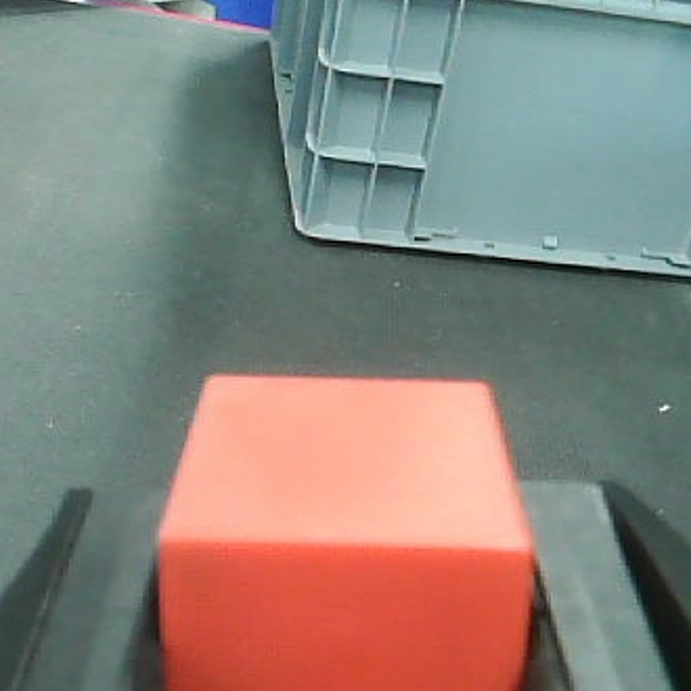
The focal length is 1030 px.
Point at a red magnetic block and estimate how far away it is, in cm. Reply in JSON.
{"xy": [346, 583], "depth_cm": 8.8}
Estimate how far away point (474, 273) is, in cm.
77.0
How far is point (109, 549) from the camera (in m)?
0.096
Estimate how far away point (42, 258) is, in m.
0.694
